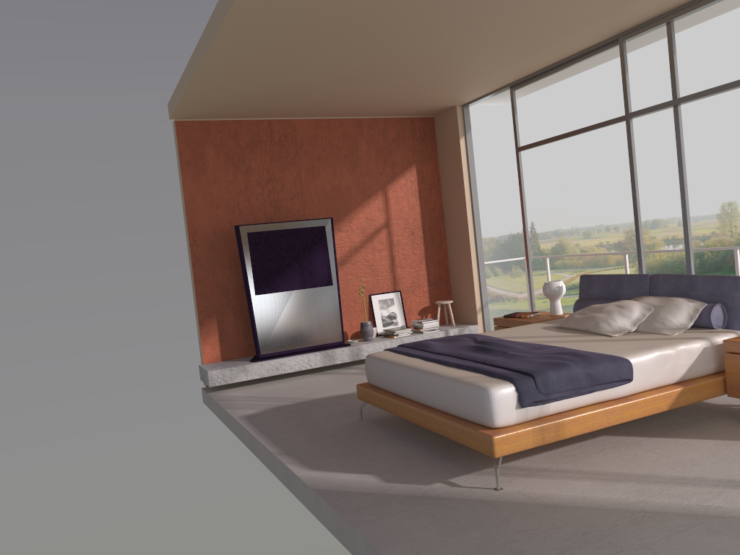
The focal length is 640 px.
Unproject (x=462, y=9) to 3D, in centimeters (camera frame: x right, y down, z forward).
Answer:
(70, -204, 486)

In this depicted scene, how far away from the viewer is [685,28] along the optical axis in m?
6.00

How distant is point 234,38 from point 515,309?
2133 cm

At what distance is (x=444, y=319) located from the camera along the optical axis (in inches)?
352

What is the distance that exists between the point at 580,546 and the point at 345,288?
570 cm

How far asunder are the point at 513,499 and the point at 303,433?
217cm

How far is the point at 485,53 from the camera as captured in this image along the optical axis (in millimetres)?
6098

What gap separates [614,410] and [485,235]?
21467 mm

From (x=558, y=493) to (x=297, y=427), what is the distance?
2.51m

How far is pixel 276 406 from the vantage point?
6.22 meters

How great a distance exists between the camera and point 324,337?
770cm

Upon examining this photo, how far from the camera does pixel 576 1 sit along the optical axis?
16.2ft

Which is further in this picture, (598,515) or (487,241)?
(487,241)

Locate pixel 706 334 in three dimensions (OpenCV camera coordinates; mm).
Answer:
(2384, 402, 4542)

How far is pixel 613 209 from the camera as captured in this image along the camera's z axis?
23.8 m

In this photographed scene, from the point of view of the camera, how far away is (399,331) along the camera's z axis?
8.08 metres

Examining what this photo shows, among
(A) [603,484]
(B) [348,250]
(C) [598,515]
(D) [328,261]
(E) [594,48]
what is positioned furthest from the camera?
(B) [348,250]

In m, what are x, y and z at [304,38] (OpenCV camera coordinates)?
(-0.53, -1.92, 5.15)

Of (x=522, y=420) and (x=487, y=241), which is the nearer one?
(x=522, y=420)

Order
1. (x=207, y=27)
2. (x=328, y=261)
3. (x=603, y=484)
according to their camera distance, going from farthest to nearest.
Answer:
(x=328, y=261)
(x=207, y=27)
(x=603, y=484)

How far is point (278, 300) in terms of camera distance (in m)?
7.50

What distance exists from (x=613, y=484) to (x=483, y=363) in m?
1.10

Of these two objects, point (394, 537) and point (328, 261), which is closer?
point (394, 537)
